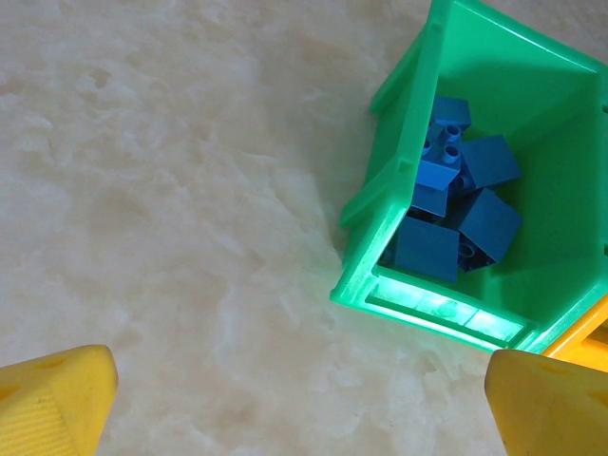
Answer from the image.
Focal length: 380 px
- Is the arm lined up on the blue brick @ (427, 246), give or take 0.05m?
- No
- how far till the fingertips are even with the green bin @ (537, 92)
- 188mm.
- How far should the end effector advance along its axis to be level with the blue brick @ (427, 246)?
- The blue brick @ (427, 246) is 116mm ahead.
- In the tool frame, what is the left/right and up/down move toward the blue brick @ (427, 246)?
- You'd move 72mm to the right and 28mm down.
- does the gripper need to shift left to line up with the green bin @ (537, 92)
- No
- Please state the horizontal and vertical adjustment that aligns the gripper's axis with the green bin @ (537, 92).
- Shift 154mm to the right and 47mm up.
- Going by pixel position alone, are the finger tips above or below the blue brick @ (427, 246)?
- In the shot, the finger tips are below the blue brick @ (427, 246).
